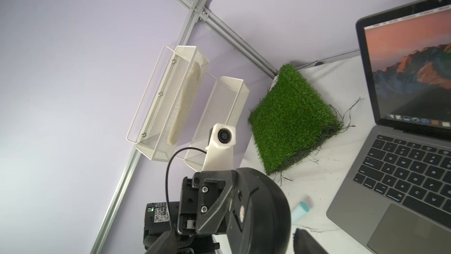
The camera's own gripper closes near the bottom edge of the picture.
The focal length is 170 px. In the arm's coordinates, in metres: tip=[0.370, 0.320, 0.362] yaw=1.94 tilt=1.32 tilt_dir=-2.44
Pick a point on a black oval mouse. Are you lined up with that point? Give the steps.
Black oval mouse: pixel (260, 218)
Going straight down, the gripper lands at: (246, 242)
Gap right in the picture ≈ 0.013 m
Gap up in the picture ≈ 0.010 m
Picture right, in the arm's axes = (cos(yaw), sin(yaw)) = (cos(1.94), sin(1.94)) = (-0.361, 0.933)
Picture up, in the arm's axes = (-sin(yaw), cos(yaw)) = (-0.933, -0.361)
Move = gap right × picture right + gap up × picture up = 0.013 × (-0.361, 0.933) + 0.010 × (-0.933, -0.361) = (-0.014, 0.009) m
Target = tip + move = (0.370, 0.320) + (-0.014, 0.009) = (0.356, 0.329) m
Length of the move = √((-0.014)² + 0.009²) = 0.017 m
Lined up (within 0.02 m)? 0.017 < 0.02, so yes
